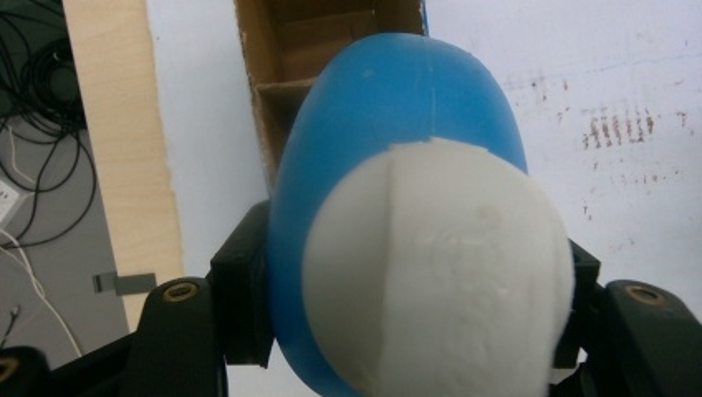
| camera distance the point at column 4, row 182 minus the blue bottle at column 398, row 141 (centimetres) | 98.6 |
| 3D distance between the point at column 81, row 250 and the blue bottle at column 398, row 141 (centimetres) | 129.5 |
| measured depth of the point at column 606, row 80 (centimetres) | 35.7 |
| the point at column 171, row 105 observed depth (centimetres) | 35.7 |
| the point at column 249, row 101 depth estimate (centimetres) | 35.5 |
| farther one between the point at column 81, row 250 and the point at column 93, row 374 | point at column 81, row 250 |
